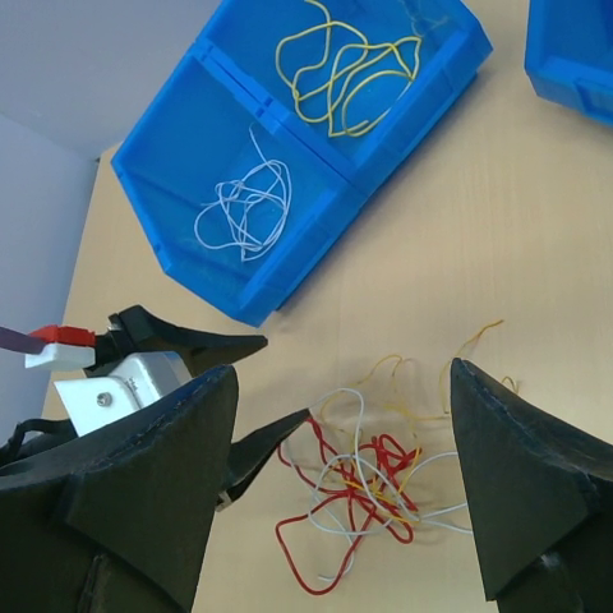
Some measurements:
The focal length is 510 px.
> If you stood where the camera is, facing the same way, which way, right or left, would you turn your head to look straight at the large blue plastic bin at (566, 70)?
right
> Which way must the camera pan, left or right, for the smaller blue bin at (188, 146) to arrive at the middle of the frame?
left
> If the camera panned left, would the smaller blue bin at (188, 146)'s distance from the centre of the view grow?
no
